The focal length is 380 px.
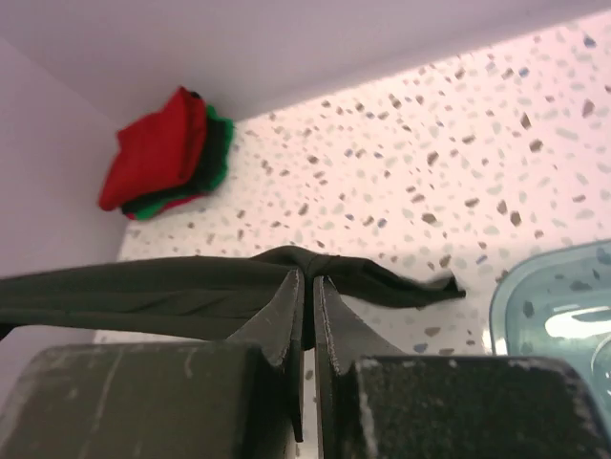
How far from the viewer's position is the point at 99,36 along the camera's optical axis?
2.292 ft

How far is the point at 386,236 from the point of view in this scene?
1.857 feet

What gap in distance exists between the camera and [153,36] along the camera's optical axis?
2.254ft

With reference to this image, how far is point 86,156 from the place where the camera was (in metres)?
0.87

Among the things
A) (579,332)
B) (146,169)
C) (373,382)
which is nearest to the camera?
(373,382)

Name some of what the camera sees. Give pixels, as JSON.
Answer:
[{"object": "cloth", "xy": [144, 292]}]

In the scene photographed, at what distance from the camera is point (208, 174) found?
75.3cm

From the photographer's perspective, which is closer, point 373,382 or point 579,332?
point 373,382

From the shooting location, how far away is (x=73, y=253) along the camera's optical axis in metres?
0.82

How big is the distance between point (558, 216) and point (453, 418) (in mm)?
529

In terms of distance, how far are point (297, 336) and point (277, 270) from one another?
5.19 inches

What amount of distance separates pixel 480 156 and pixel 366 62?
294 millimetres

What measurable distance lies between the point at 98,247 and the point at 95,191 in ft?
0.43

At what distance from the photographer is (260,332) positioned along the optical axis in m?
0.09

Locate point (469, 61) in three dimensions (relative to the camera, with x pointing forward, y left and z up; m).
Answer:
(0.617, -0.259, 0.288)

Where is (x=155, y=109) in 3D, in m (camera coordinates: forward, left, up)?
(0.880, 0.373, 0.296)

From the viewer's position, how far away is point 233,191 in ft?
2.50

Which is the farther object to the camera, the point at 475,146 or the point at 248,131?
the point at 248,131
